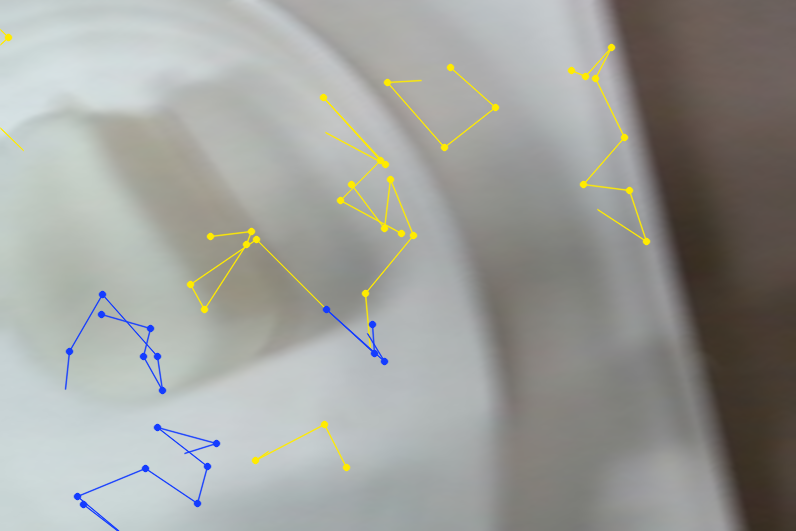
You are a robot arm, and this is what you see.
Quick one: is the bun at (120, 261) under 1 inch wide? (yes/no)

no

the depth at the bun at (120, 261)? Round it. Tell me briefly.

Roughly 9 inches.

